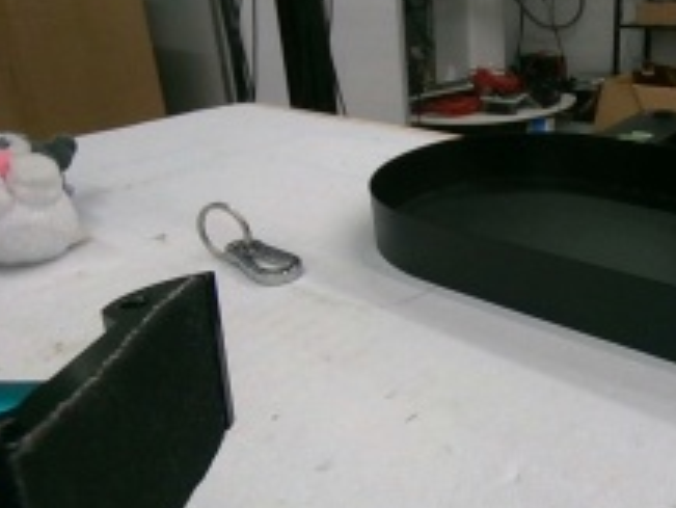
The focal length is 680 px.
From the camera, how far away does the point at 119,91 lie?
2.029 metres

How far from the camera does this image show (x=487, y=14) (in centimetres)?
303.9

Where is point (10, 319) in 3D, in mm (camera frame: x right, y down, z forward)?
(-138, 29, 322)

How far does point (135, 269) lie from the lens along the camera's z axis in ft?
1.175

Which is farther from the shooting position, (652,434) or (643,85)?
(643,85)

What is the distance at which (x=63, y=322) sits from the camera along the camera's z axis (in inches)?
12.25

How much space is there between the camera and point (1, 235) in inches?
14.33

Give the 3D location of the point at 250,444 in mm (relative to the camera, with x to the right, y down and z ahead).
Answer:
(-26, 59, 216)

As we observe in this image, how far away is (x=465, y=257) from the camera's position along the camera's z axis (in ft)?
0.917

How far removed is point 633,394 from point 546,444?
39 millimetres

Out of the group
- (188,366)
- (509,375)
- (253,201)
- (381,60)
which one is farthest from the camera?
(381,60)

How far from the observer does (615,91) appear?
2599 mm

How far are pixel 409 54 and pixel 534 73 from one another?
25.99 inches

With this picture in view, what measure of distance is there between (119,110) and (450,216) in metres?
1.833

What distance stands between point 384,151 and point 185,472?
45.0cm

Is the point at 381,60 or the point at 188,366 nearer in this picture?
the point at 188,366

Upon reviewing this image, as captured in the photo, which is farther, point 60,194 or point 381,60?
point 381,60

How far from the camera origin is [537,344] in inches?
9.57

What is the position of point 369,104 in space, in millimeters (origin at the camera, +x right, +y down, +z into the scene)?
(126, -561, 2586)

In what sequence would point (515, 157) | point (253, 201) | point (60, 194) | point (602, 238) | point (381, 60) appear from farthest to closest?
1. point (381, 60)
2. point (253, 201)
3. point (515, 157)
4. point (60, 194)
5. point (602, 238)

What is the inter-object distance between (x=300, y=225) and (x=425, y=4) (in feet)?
9.850

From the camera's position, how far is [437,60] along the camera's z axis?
10.604 feet

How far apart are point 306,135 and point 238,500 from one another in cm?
42.7
